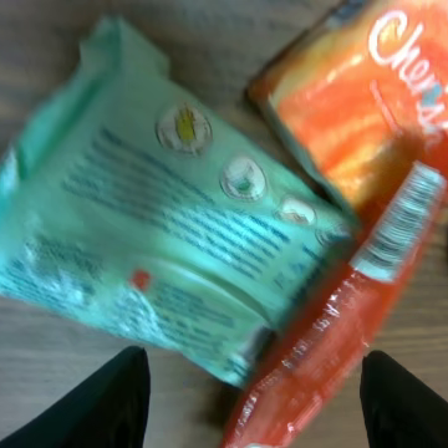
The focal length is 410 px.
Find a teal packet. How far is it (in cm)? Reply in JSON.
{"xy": [136, 224], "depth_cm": 9.9}
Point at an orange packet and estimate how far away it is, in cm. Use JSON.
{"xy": [319, 350], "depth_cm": 12.5}
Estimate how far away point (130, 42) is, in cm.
8.8
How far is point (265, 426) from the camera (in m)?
0.136
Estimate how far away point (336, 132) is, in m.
0.106
